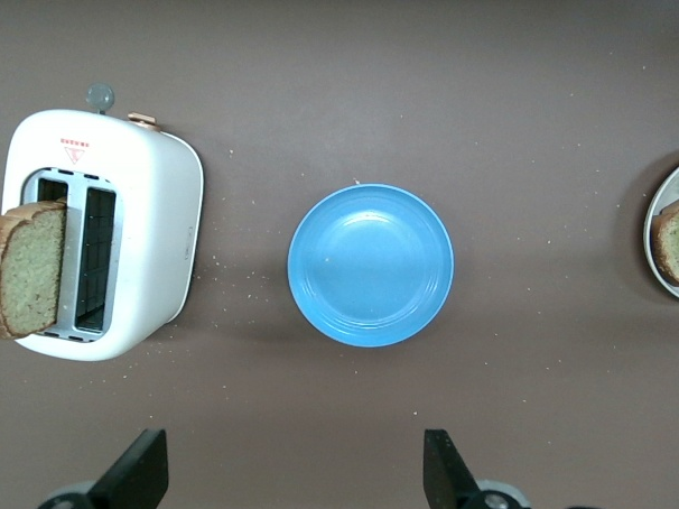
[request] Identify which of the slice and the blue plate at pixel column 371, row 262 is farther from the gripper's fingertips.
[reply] the blue plate
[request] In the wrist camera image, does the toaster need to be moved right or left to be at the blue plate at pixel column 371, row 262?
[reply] right
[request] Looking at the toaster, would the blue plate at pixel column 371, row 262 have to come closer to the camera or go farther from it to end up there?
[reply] closer
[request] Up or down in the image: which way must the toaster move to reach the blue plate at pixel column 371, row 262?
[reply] down
